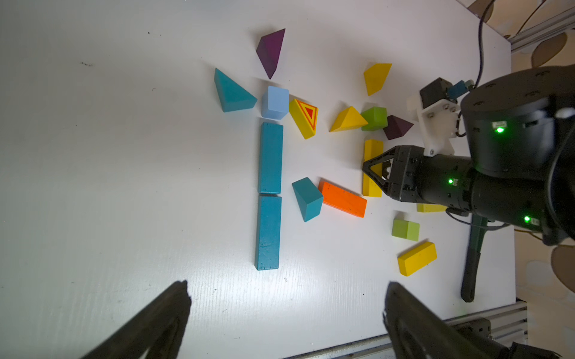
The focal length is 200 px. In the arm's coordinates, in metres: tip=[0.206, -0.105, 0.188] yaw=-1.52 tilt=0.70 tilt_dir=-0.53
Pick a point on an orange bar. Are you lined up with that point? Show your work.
Orange bar: pixel (342, 199)
Going straight down, the gripper lands at: (229, 235)
Offset right in the image ≈ 0.168 m
Offset up in the image ≈ 0.043 m
Image right, in the arm's axes = (cos(yaw), sin(yaw)) = (cos(-1.52), sin(-1.52)) = (0.051, -0.999)
Image up, in the arm's axes = (-sin(yaw), cos(yaw)) = (0.999, 0.051)
Move = offset right × image right + offset up × image up = 0.168 × (0.051, -0.999) + 0.043 × (0.999, 0.051) = (0.052, -0.166) m
Goal = tip + move = (0.206, -0.105) + (0.052, -0.166) = (0.258, -0.271) m
Length of the move = √(0.052² + (-0.166)²) = 0.174 m
Lined up (within 0.02 m)? 0.174 ≥ 0.02, so no
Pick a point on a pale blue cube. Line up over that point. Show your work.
Pale blue cube: pixel (276, 96)
Going straight down, the gripper lands at: (229, 235)
Offset right in the image ≈ 0.050 m
Offset up in the image ≈ 0.168 m
Image right, in the arm's axes = (cos(yaw), sin(yaw)) = (cos(-1.52), sin(-1.52)) = (0.051, -0.999)
Image up, in the arm's axes = (-sin(yaw), cos(yaw)) = (0.999, 0.051)
Move = offset right × image right + offset up × image up = 0.050 × (0.051, -0.999) + 0.168 × (0.999, 0.051) = (0.170, -0.041) m
Goal = tip + move = (0.206, -0.105) + (0.170, -0.041) = (0.376, -0.146) m
Length of the move = √(0.170² + (-0.041)²) = 0.175 m
Lined up to begin with (within 0.02 m)? 0.175 ≥ 0.02, so no
